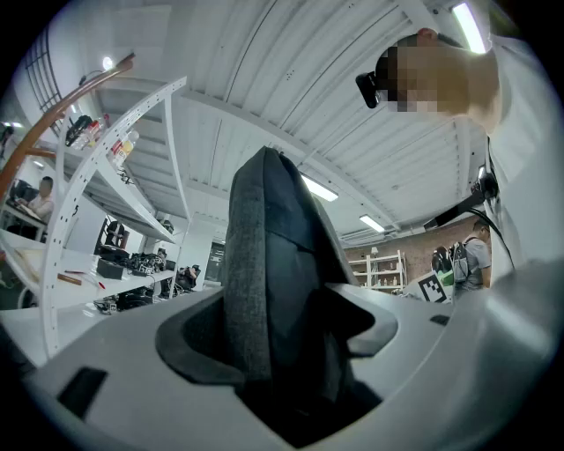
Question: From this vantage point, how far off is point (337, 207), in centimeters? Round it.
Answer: Around 303 cm.

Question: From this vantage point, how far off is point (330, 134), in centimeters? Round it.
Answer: Around 141 cm.

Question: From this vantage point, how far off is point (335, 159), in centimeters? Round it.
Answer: Around 182 cm.

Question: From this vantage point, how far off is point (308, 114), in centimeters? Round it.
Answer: Around 123 cm.

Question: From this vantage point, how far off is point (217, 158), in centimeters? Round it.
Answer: Around 199 cm.

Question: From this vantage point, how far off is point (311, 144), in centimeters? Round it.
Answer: Around 162 cm.

